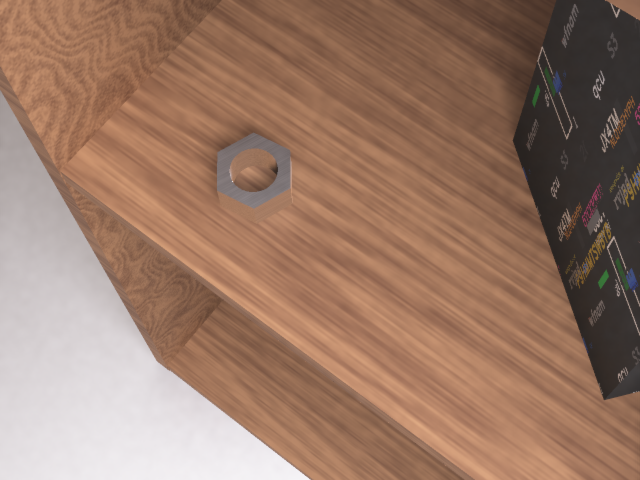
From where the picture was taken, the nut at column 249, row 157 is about 0.388 m away.
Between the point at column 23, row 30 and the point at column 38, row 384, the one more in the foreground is the point at column 23, row 30.
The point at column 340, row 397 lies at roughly 0.628 m from the camera.
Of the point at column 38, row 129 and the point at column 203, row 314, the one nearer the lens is the point at column 38, row 129.
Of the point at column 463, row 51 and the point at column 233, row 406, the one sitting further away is the point at column 233, row 406.
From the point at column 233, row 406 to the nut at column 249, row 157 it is 0.271 m.
